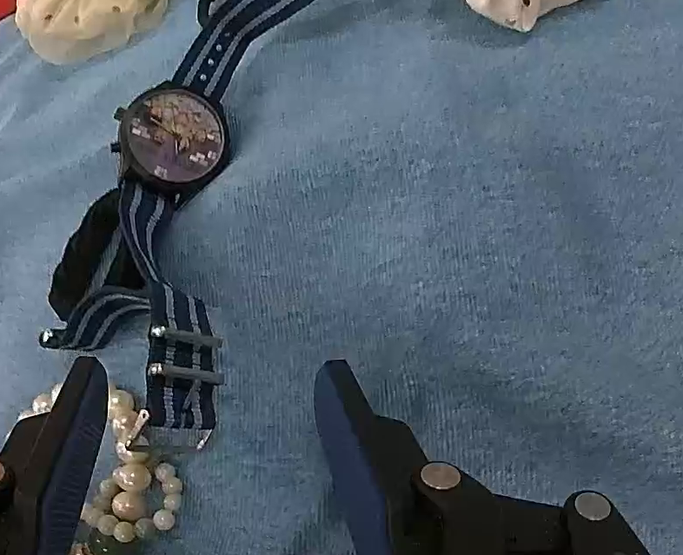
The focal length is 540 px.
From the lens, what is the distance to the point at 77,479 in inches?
3.35

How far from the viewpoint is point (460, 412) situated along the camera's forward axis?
12.5 cm

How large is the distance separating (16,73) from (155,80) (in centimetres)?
13.3

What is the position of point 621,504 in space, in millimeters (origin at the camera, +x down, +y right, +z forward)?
(52, 67, 103)

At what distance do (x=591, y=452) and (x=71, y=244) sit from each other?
180mm

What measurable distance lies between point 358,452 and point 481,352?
51 millimetres

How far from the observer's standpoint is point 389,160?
0.158m

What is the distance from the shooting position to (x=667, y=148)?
13.1 centimetres

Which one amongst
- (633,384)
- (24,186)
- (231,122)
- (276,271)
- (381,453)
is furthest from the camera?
(24,186)

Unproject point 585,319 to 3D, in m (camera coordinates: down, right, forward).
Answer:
(0.011, 0.061, 0.123)

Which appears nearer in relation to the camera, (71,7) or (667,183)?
(667,183)

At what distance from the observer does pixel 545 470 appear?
0.371 ft

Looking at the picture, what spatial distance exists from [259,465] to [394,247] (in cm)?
6.8

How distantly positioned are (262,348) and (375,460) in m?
0.067

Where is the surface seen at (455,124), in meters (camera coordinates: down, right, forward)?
(-0.045, 0.036, 0.155)

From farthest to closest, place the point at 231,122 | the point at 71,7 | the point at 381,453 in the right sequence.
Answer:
the point at 71,7, the point at 231,122, the point at 381,453

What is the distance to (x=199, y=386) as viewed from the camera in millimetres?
135

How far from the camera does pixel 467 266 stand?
138 millimetres

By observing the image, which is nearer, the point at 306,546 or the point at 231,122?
the point at 306,546

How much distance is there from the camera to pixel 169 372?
0.128 m

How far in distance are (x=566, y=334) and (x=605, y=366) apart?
0.043 ft

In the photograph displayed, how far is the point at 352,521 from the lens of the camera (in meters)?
0.090

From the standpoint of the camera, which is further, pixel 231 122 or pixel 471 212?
pixel 231 122
